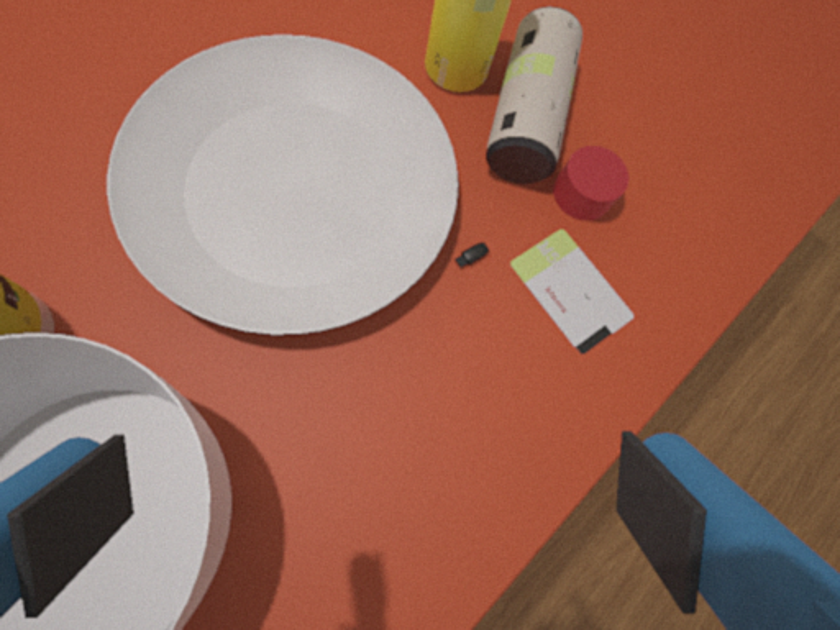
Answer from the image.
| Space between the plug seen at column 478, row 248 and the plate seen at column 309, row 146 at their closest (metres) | 0.025 metres |
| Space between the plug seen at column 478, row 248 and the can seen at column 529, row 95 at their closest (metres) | 0.057 metres |
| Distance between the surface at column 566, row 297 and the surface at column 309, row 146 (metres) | 0.225 metres |
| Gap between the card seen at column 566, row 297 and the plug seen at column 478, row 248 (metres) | 0.019 metres |
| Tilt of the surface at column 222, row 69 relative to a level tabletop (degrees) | 34° |
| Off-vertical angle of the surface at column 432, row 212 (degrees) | 57° |
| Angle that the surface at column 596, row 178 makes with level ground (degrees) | 0° |
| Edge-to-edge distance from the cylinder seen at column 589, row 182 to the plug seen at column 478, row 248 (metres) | 0.073 metres |
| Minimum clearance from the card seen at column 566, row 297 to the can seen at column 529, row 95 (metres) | 0.040 metres |
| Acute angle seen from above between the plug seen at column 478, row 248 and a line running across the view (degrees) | 34° |
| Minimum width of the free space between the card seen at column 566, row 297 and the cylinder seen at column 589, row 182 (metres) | 0.014 metres |
